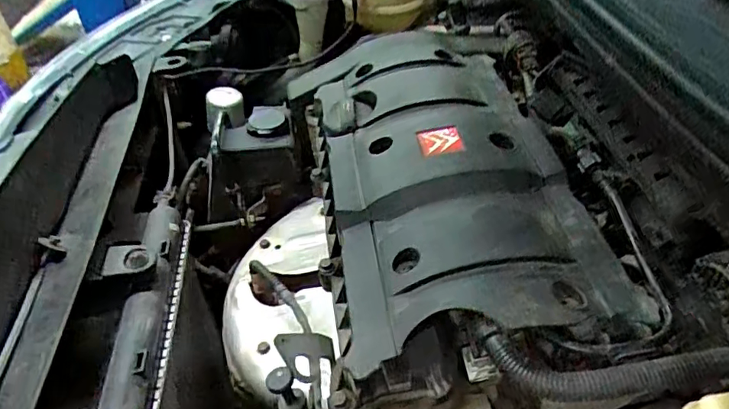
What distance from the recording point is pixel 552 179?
1.474 feet

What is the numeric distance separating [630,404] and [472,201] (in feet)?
0.666

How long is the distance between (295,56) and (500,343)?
0.678m

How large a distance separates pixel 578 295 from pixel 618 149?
0.176 metres

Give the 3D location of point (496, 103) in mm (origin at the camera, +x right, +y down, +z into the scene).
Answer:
(134, -103, 543)

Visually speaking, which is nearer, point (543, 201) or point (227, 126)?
point (543, 201)

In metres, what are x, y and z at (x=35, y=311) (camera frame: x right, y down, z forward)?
(-0.268, 0.088, 0.434)

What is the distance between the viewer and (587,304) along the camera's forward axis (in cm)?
34.8

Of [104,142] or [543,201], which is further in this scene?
[104,142]

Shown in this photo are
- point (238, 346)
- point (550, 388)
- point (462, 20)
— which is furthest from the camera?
point (462, 20)

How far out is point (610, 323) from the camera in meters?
0.350

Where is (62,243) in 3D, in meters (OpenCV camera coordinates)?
(-0.278, 0.036, 0.489)

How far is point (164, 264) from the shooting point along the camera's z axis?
525 millimetres

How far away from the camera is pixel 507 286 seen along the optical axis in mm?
353

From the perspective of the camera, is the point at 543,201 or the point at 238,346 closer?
the point at 543,201

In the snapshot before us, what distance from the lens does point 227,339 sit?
22.66 inches

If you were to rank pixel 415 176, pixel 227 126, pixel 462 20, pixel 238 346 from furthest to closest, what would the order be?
pixel 462 20
pixel 227 126
pixel 238 346
pixel 415 176

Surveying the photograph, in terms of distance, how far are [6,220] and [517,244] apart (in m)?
0.424

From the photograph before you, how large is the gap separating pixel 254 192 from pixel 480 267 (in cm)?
39.7

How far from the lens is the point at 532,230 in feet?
1.322

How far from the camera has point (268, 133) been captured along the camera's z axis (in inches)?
25.34

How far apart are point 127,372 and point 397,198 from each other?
26.2 cm

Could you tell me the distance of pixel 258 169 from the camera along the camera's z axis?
0.688m
